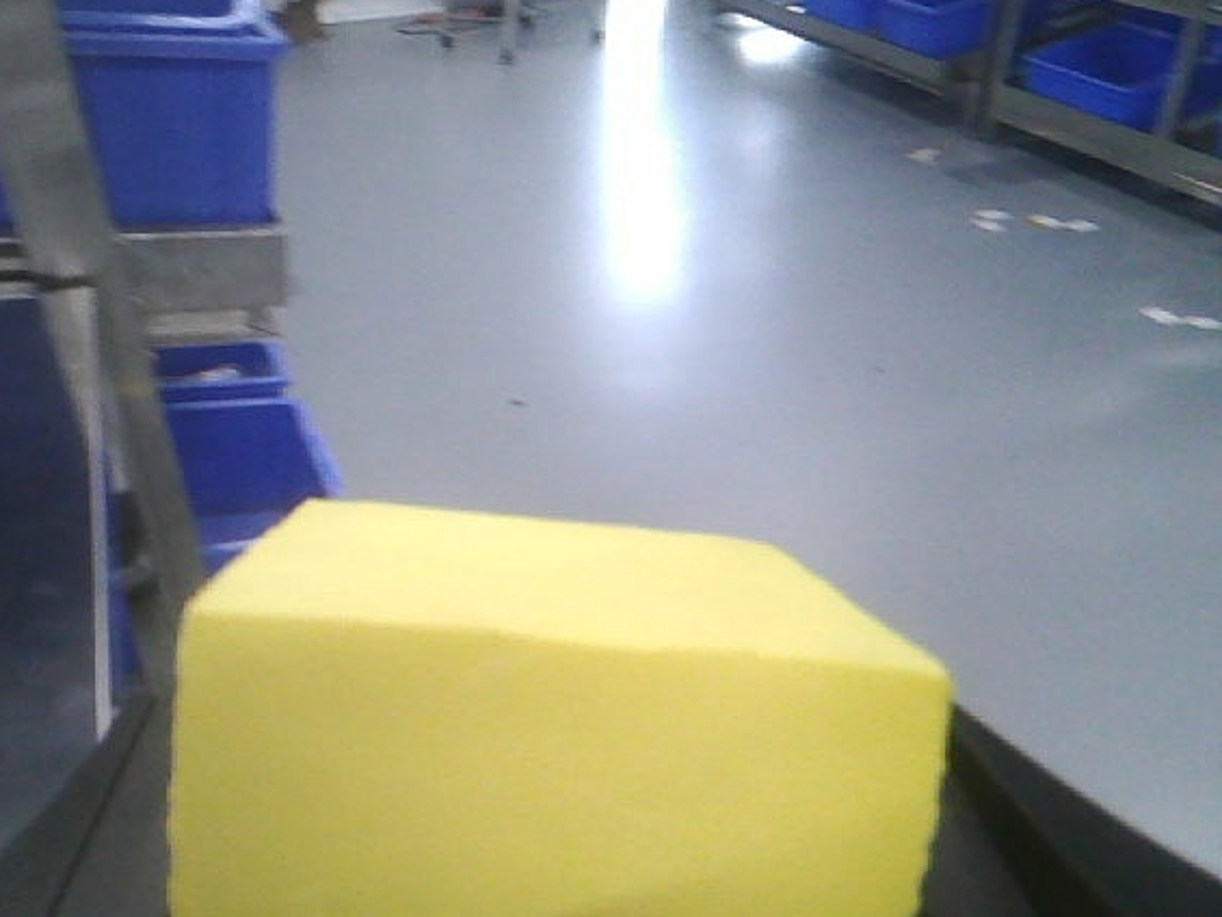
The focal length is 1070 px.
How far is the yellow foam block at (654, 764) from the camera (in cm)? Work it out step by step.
True span ~ 5.5 cm
Endpoints: (174, 764), (944, 764)
Span in pixels = 944 - 174 = 770 px
Depth = focal length * true span / span in pixels = 1070 * 5.5 / 770 = 7.6 cm
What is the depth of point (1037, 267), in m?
2.280
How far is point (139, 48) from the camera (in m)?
0.800
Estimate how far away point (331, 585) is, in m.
0.079
